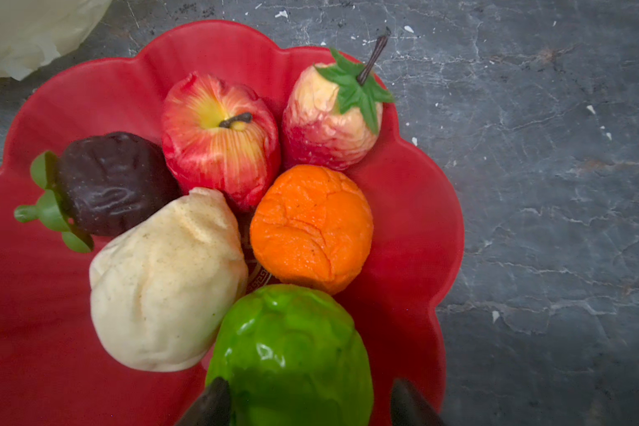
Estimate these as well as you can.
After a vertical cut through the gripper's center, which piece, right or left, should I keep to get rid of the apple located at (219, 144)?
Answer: right
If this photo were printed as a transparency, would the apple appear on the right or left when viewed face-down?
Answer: right
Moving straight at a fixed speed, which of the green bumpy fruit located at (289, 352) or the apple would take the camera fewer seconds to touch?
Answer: the green bumpy fruit
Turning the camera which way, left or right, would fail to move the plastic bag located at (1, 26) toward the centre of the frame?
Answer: right
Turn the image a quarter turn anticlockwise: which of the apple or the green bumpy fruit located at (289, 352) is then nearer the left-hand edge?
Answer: the apple
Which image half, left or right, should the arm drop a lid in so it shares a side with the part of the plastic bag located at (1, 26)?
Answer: left
